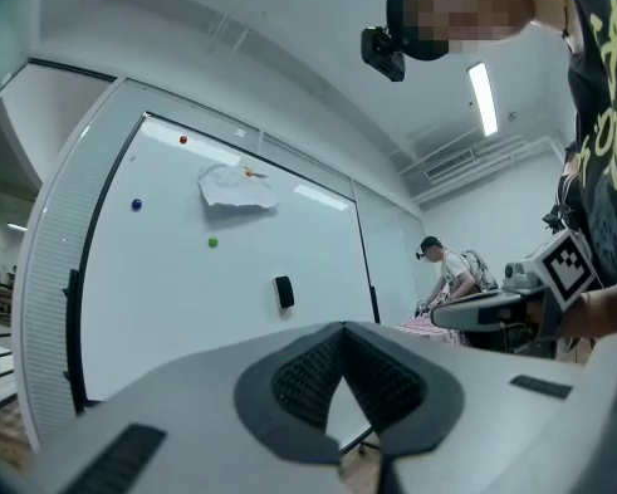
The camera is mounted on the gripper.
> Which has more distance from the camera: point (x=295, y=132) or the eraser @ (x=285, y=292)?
point (x=295, y=132)
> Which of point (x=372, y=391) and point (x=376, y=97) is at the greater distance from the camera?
point (x=376, y=97)
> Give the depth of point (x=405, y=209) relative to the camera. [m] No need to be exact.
3.2
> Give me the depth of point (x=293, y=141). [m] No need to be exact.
1.7
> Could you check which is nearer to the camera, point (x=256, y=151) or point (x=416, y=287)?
point (x=256, y=151)
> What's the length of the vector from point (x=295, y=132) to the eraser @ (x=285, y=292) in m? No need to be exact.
1.8
